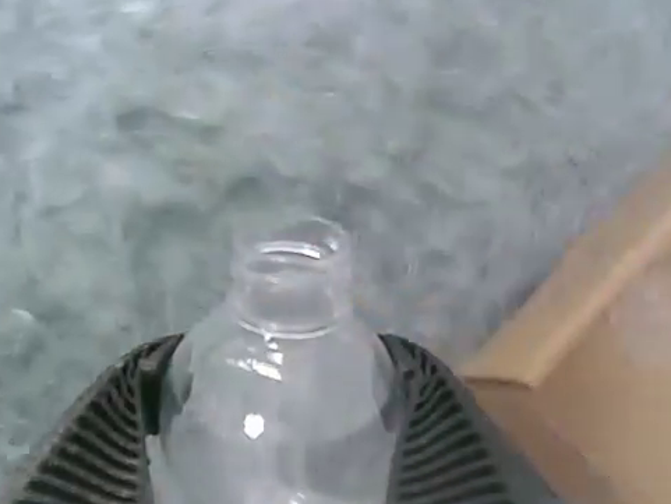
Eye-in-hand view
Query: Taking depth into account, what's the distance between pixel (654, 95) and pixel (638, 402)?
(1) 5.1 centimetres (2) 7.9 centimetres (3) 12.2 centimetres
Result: (3) 12.2 centimetres
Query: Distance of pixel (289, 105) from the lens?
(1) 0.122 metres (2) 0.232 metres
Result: (2) 0.232 metres
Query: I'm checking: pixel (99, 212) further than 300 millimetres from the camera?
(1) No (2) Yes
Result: (1) No
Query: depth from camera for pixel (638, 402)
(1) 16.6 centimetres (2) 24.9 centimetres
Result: (2) 24.9 centimetres
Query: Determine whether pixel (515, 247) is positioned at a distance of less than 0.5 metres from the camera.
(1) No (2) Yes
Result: (2) Yes
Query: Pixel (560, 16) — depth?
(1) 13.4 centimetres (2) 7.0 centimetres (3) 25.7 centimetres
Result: (3) 25.7 centimetres
